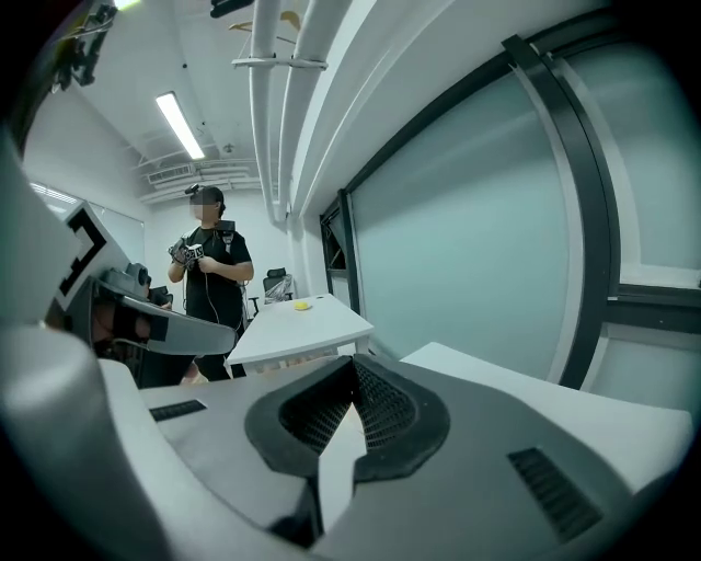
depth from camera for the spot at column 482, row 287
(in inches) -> 22.6
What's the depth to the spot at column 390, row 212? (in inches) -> 41.1
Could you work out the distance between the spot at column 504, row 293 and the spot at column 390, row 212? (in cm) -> 80.9
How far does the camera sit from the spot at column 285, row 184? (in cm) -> 164.6
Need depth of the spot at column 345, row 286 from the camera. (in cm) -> 208.0
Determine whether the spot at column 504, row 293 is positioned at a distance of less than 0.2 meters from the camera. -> No
